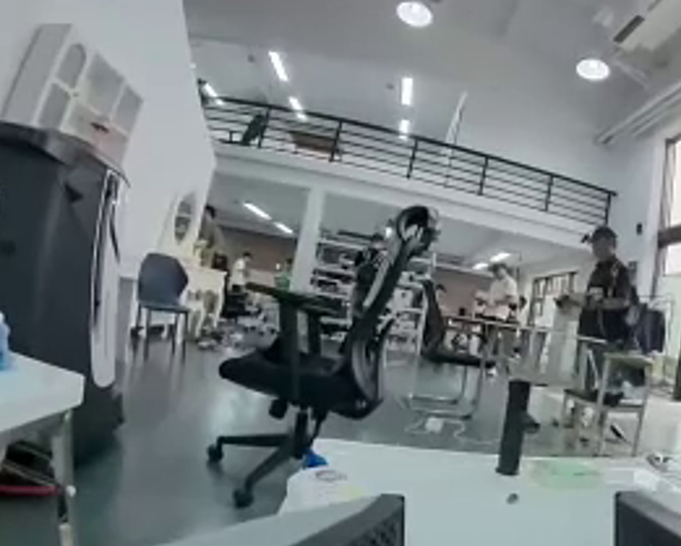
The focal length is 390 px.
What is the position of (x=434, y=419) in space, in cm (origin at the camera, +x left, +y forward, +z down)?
(-58.2, 252.7, 99.1)

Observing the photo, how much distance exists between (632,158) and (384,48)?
16.476 ft

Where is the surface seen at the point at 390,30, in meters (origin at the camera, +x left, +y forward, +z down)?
(-0.587, 6.644, -4.312)

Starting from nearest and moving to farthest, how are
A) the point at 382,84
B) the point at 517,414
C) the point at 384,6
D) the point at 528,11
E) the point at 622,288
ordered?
the point at 517,414 → the point at 622,288 → the point at 528,11 → the point at 384,6 → the point at 382,84

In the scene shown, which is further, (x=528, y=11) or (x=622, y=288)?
(x=528, y=11)

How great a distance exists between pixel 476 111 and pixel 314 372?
678.8cm

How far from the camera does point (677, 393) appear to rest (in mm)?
3818

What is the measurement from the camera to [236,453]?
1.751m

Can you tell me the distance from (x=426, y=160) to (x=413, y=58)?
1.956m

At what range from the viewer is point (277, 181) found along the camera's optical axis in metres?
6.868

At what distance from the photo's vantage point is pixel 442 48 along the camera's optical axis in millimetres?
6611

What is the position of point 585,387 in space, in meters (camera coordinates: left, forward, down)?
(-1.351, 1.878, 0.670)

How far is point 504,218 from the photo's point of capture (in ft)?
20.626

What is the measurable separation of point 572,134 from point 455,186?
2.640m

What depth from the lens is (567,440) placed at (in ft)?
7.154

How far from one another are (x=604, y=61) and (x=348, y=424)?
6.234m

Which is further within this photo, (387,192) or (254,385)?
(387,192)

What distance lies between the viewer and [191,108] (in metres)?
4.060

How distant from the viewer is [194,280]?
14.927 feet

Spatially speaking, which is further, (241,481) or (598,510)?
(241,481)

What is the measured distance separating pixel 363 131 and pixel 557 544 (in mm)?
7486

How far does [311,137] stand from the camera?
7122mm

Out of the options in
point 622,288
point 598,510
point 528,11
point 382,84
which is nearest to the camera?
point 598,510
